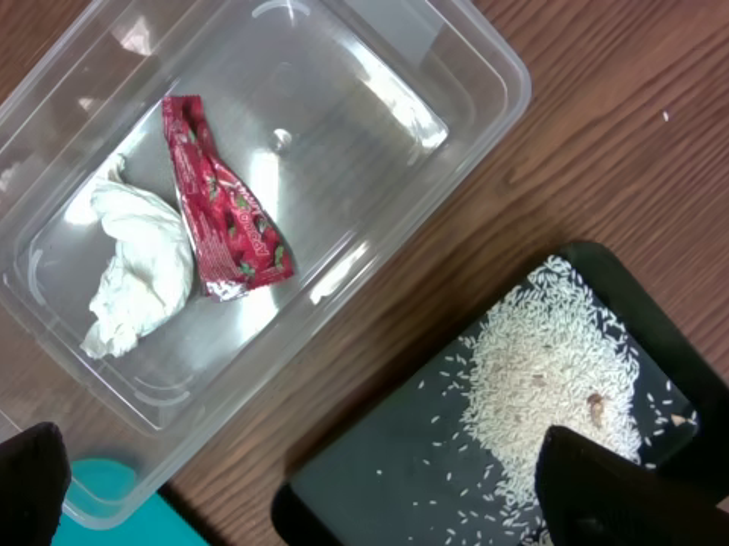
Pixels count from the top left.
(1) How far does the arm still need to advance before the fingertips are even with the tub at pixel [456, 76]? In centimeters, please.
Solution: 23.5 cm.
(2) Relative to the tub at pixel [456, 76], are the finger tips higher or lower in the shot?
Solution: Lower.
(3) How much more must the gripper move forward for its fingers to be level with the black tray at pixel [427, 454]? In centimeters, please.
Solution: 19.2 cm.
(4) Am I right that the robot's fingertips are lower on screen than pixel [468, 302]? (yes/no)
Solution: Yes.
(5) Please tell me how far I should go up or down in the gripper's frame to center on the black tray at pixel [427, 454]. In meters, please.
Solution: Down: 0.192 m.
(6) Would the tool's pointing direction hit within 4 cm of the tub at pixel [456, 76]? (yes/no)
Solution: No.
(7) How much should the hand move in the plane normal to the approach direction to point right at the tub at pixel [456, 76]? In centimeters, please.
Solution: Right: 9.0 cm, then up: 5.6 cm.
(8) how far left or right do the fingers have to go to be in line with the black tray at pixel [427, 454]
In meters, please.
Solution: Right: 0.090 m.
